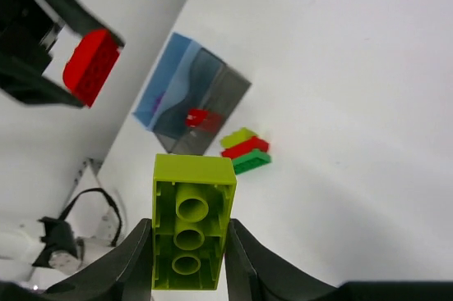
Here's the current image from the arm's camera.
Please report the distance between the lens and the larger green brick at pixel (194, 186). approx. 12.9 cm
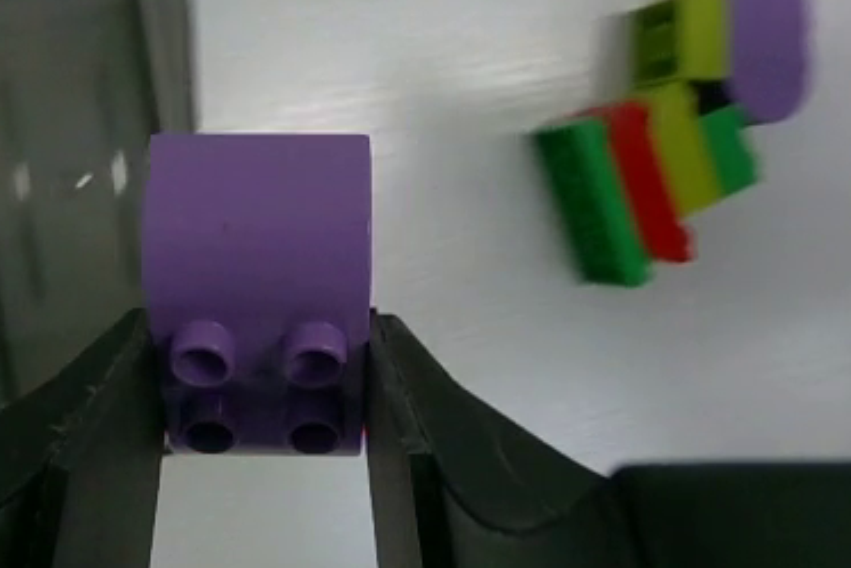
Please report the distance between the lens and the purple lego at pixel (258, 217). approx. 12.3 cm
